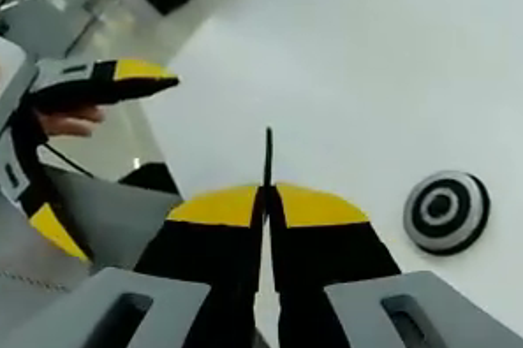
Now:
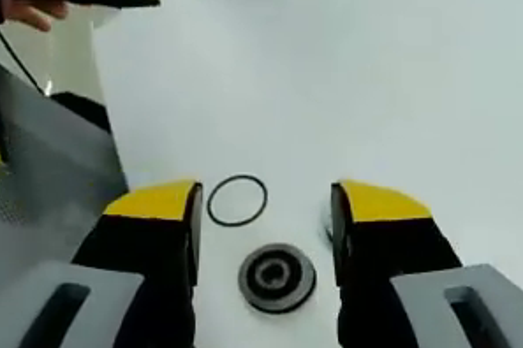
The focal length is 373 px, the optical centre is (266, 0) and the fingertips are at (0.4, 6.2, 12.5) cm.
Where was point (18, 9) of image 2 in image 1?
[56, 124]
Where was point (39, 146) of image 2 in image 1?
[120, 233]
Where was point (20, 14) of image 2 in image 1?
[60, 128]
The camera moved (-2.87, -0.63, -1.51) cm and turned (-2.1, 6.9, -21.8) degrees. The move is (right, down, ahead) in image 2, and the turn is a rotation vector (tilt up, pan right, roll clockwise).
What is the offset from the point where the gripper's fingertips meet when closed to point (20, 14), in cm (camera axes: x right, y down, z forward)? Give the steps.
In image 1: (60, 128)
Lens distortion: significant, but it mostly cancels in the depth
Without the rotation = (60, 128) rotated by (2.1, -6.9, 21.8) degrees = (-34, 23)
Disparity in x = -34 - 20 = -54 px
Pixels from centre = -34 - 266 = -300 px
Depth = (focal length × move right - pixels from centre × move ahead) / disparity = (373 × (-2.87) - (-300) × (-1.51)) / (-54) = (-1070.51 - 453) / (-54) = -1523.51 / (-54) = 28.2 cm
Right of the camera ≈ -22.1 cm
Down from the camera ≈ 1.3 cm
Offset = (right, down, depth) - fingertips = (-22.1, 1.3, 28.2) - (0.4, 6.2, 12.5) = (-22.5, -4.9, 15.7) cm
Between the fingers? no
